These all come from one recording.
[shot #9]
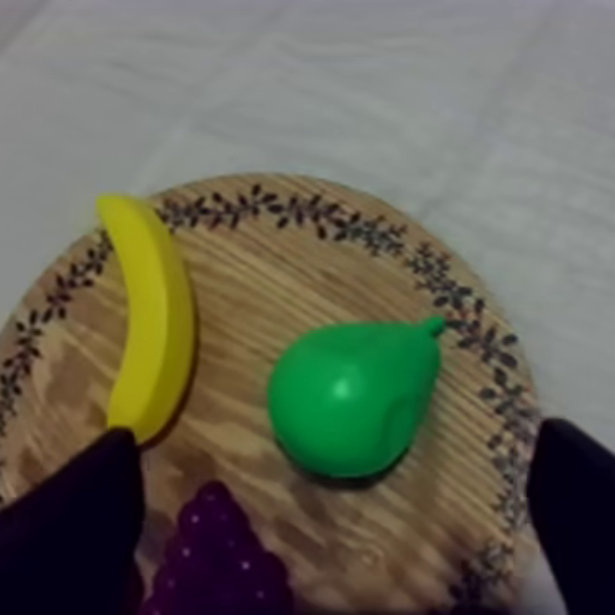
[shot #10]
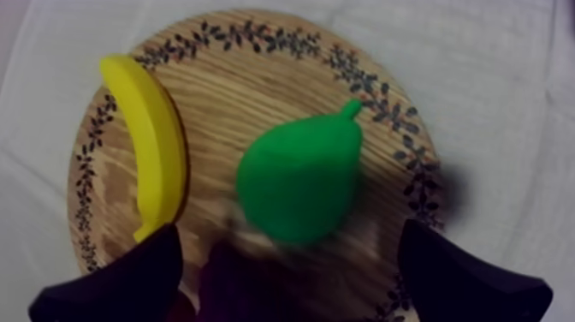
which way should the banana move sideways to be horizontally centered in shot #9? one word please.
right
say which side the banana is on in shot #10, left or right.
left
